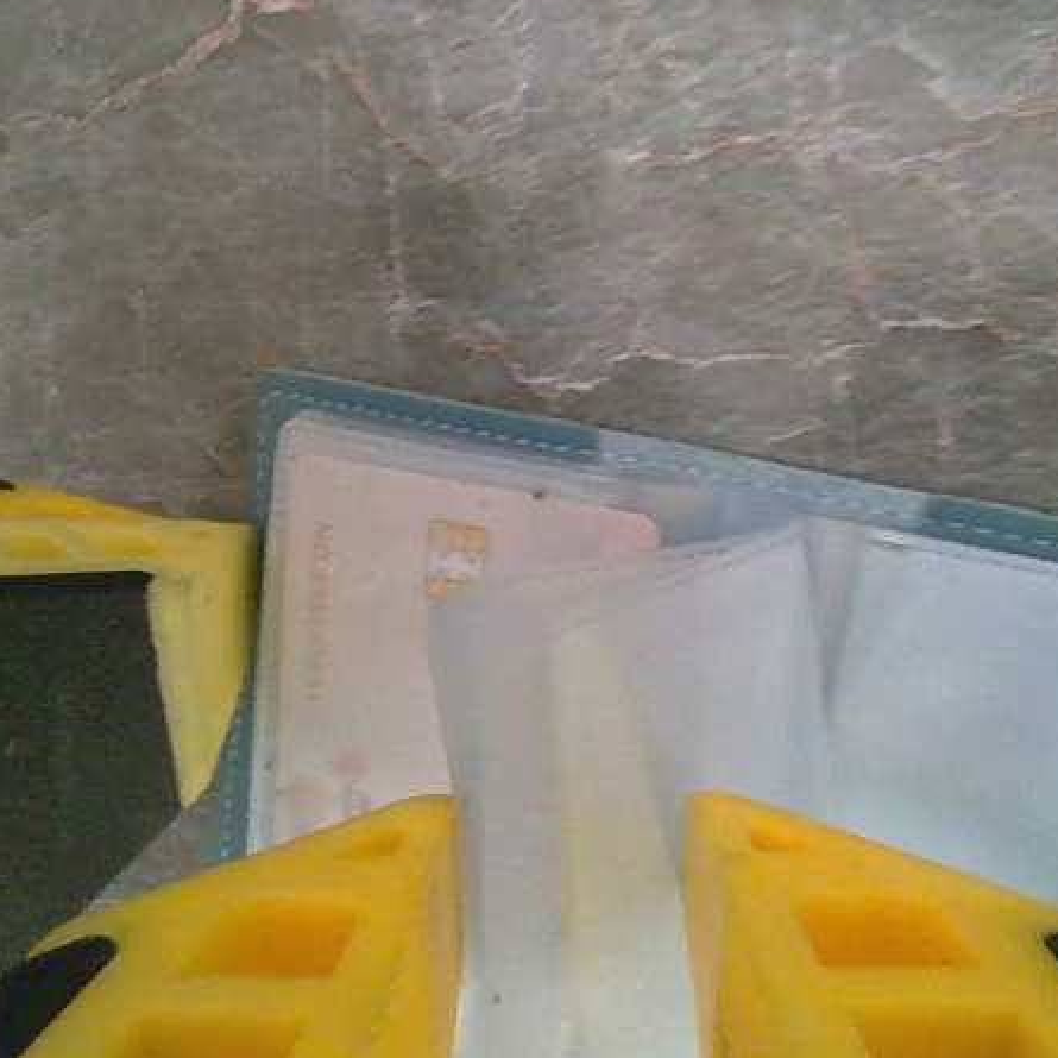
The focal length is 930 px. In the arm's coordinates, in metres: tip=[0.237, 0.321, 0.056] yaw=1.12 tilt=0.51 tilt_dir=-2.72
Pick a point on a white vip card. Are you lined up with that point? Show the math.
White vip card: at (374, 540)
Spot straight below the gripper: (663, 732)
Error right in the picture ≈ -0.043 m
Error up in the picture ≈ 0.022 m
Picture right, in the arm's axes = (cos(yaw), sin(yaw)) = (cos(1.12), sin(1.12)) = (0.436, 0.900)
Picture up, in the arm's axes = (-sin(yaw), cos(yaw)) = (-0.900, 0.436)
Move = error right * picture right + error up * picture up = -0.043 * (0.436, 0.900) + 0.022 * (-0.900, 0.436) = (-0.039, -0.029) m
New position = tip + move = (0.237, 0.321) + (-0.039, -0.029) = (0.198, 0.292) m
Length of the move = sqrt((-0.039)^2 + (-0.029)^2) = 0.049 m
Lined up (within 0.02 m)? 0.049 >= 0.02, so no
